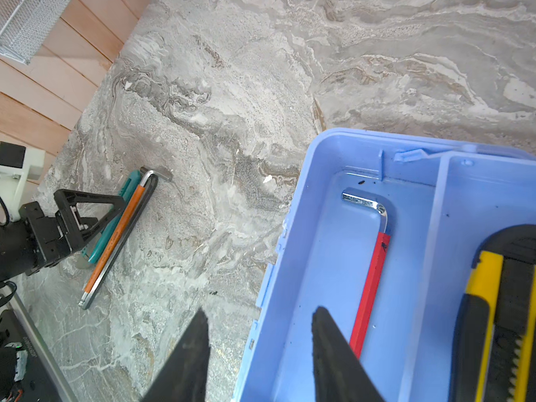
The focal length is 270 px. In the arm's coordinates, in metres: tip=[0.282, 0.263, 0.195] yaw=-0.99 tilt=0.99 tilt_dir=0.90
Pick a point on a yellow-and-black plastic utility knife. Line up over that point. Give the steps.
Yellow-and-black plastic utility knife: pixel (511, 327)
Going straight down, the gripper lands at: (337, 314)
Error right in the picture ≈ 0.098 m
Error up in the picture ≈ -0.003 m
Picture right, in the arm's axes = (cos(yaw), sin(yaw)) = (cos(-0.99), sin(-0.99)) = (0.549, -0.836)
Picture up, in the arm's axes = (-sin(yaw), cos(yaw)) = (0.836, 0.549)
Move = error right × picture right + error up × picture up = 0.098 × (0.549, -0.836) + (-0.003) × (0.836, 0.549) = (0.051, -0.084) m
Goal = tip + move = (0.282, 0.263) + (0.051, -0.084) = (0.333, 0.179) m
Distance to move = √(0.051² + (-0.084)²) = 0.098 m
Lined up before moving (within 0.02 m)? 0.098 ≥ 0.02, so no
